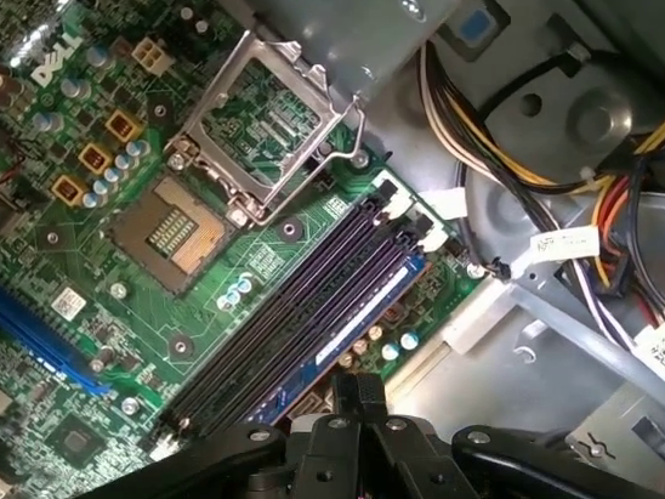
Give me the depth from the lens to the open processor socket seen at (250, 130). ~20 cm
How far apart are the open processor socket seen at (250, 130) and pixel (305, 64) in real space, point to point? ~4 cm
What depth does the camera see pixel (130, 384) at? ~22 cm
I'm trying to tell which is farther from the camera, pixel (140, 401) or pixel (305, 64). pixel (140, 401)
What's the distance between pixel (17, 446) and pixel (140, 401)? ~7 cm
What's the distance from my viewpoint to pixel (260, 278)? ~22 cm
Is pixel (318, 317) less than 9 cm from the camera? nope
